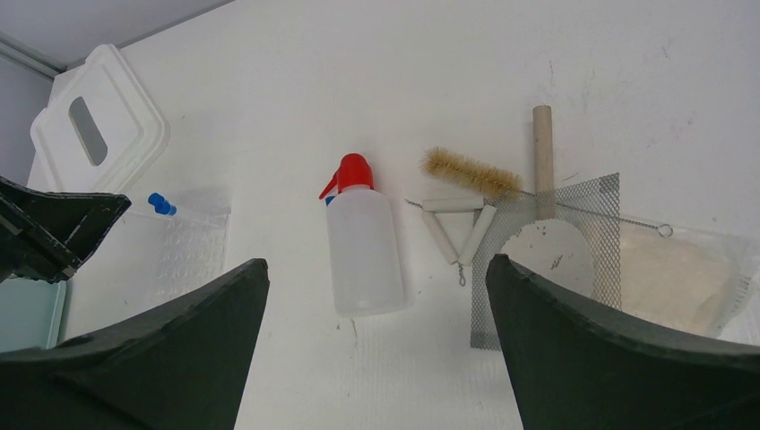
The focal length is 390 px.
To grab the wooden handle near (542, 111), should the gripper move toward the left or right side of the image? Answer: Right
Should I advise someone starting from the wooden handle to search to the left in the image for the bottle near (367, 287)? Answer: Yes
